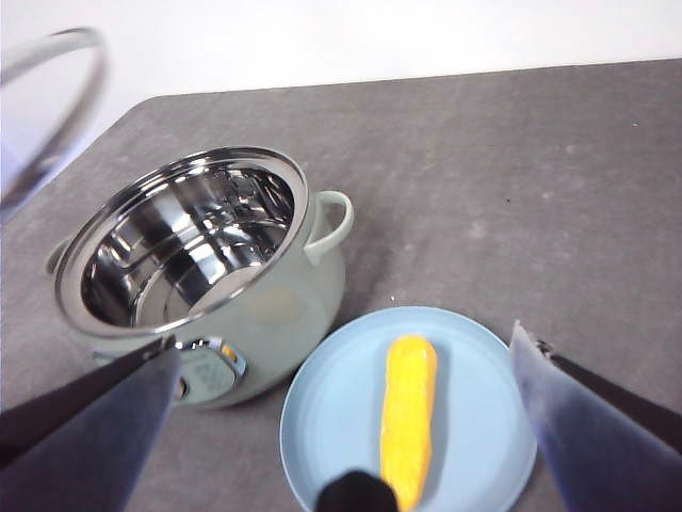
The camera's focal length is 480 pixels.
the open steamer near (288, 288) left-right offset (cm; positive means right): -4.9
the plate near (331, 426) lateral position vs fingertips (cm; count right as positive): -1.4
